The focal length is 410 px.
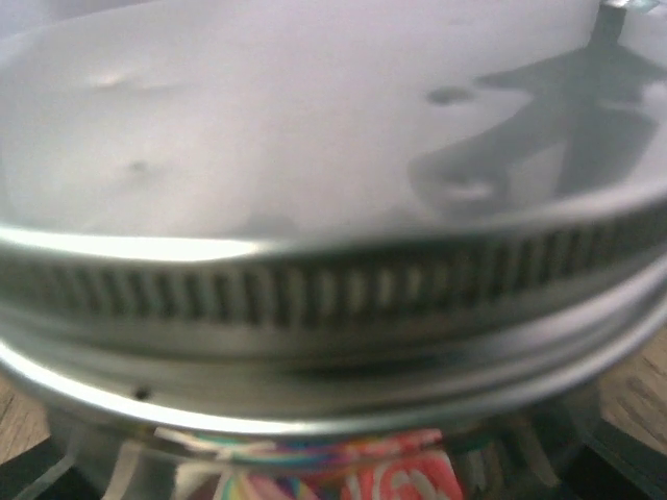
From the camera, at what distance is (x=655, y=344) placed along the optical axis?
13.0cm

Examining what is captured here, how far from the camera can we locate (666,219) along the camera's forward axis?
0.595 ft

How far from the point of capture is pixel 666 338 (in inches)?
5.17

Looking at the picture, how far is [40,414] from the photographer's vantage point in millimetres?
120

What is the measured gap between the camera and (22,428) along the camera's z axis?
116mm

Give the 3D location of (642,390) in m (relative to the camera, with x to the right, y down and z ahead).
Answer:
(0.090, 0.041, 0.117)

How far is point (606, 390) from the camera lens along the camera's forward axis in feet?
0.386

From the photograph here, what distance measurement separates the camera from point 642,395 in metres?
0.116

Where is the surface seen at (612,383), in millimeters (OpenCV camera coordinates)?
(83, 40, 119)

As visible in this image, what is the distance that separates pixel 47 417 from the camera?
12.0cm

